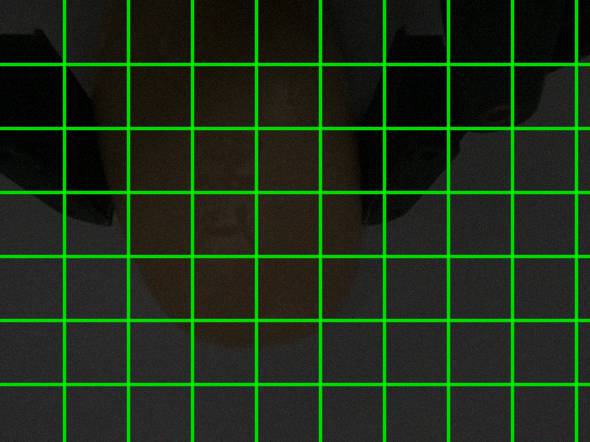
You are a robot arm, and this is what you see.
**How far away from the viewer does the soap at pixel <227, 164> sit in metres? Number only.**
0.073

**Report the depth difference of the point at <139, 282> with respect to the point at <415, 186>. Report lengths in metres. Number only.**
0.042

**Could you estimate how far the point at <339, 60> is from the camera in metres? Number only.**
0.076

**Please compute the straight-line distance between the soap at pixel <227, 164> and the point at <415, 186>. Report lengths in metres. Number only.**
0.036

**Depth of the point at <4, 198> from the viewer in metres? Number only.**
0.109

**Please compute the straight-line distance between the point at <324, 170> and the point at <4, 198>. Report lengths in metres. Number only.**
0.093

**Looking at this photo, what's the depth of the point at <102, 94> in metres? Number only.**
0.075

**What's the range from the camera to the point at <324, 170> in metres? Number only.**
0.076

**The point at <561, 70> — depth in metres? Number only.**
0.101

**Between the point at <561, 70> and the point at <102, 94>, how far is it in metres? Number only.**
0.107

